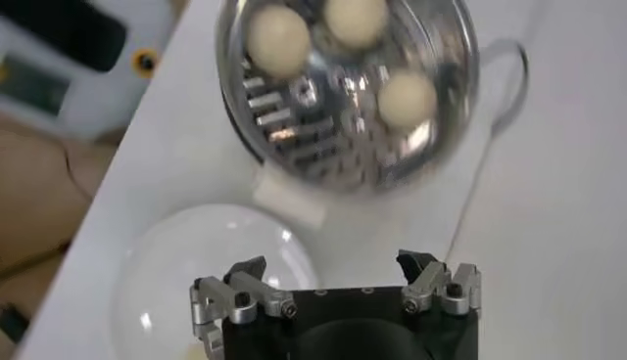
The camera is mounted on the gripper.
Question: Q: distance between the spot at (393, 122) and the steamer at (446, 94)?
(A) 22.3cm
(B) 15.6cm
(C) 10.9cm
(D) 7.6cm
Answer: D

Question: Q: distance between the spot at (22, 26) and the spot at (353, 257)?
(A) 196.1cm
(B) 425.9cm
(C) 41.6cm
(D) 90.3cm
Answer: D

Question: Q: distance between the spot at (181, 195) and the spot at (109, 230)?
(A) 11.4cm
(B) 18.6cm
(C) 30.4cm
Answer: A

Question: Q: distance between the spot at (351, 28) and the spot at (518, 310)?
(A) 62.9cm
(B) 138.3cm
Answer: A

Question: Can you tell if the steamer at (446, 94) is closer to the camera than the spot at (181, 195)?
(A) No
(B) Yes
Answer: B

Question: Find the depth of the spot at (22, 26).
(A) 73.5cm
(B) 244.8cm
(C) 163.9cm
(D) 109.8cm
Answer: A

